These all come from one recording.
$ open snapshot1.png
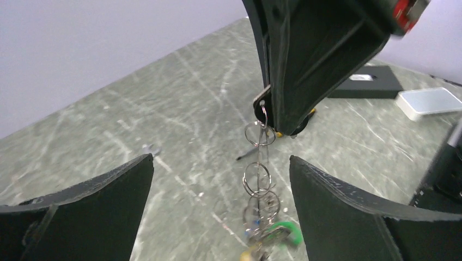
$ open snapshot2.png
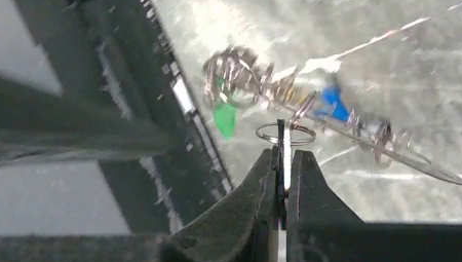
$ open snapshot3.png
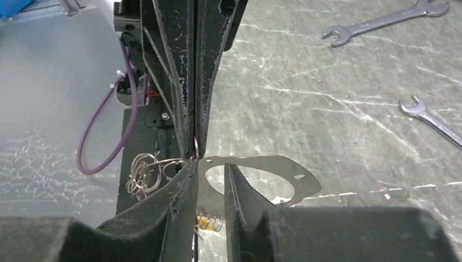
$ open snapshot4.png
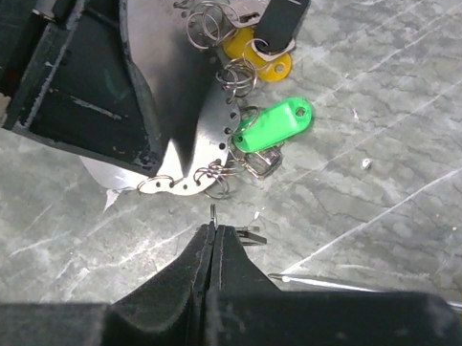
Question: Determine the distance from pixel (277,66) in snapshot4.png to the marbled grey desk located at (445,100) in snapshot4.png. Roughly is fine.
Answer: 10 centimetres

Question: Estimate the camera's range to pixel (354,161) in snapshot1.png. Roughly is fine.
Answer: 42 centimetres

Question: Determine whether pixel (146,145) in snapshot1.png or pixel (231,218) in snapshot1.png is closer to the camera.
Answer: pixel (231,218) in snapshot1.png

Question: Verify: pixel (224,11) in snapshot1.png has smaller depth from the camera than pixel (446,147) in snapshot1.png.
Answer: nope

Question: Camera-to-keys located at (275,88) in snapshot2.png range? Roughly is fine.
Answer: 39 centimetres

